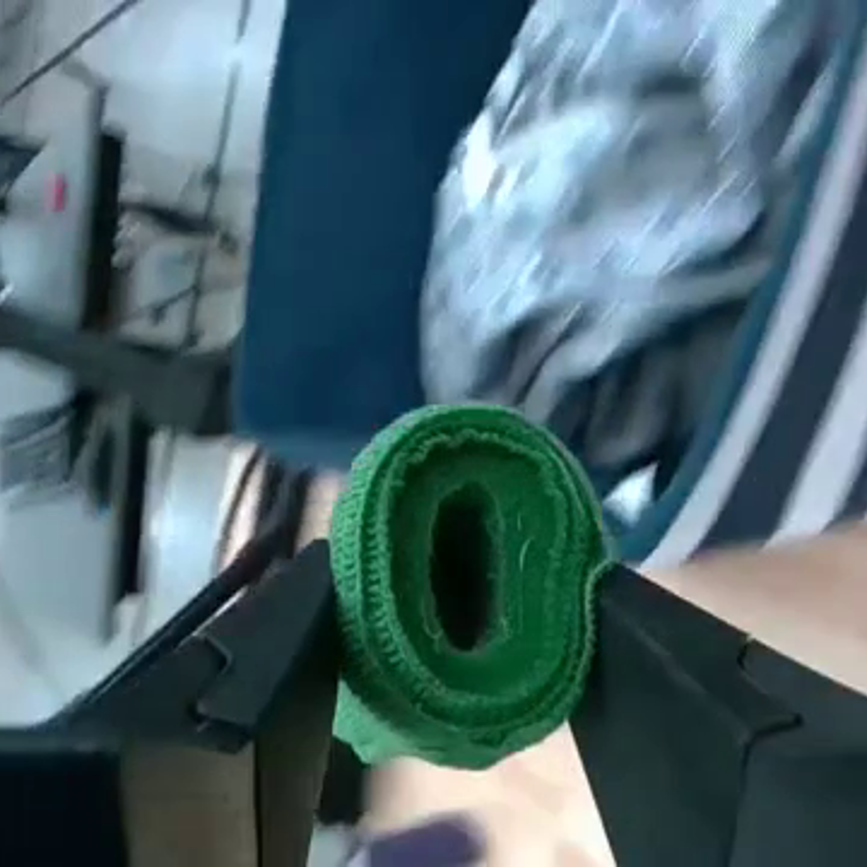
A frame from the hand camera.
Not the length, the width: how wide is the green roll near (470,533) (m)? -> 0.030m
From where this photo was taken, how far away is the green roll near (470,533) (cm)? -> 10.1cm
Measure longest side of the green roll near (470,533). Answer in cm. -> 4.1cm
